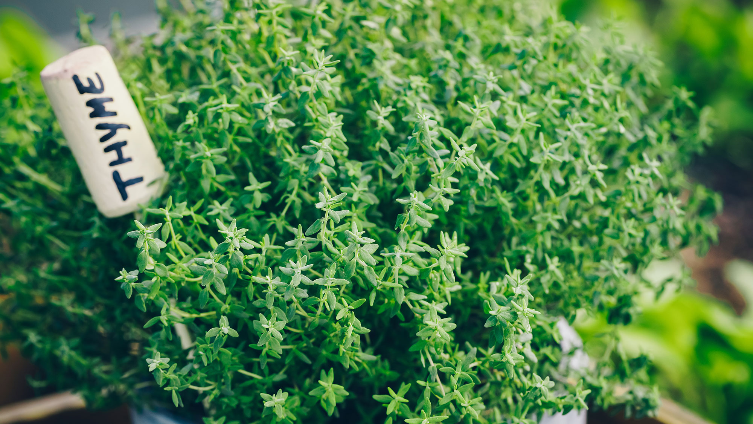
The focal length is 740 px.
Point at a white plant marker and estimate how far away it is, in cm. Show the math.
Pixel: (104, 130)
Edge pixels: (70, 53), (137, 208)
Apparent size = √((137 - 70)² + (208 - 53)²) = 169 px
Actual size ≈ 4.4 cm
Distance = focal length · actual size / apparent size = 740 · 4.4 / 169 = 19.3 cm
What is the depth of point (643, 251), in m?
0.200
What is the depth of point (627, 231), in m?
0.190
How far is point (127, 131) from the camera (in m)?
0.196
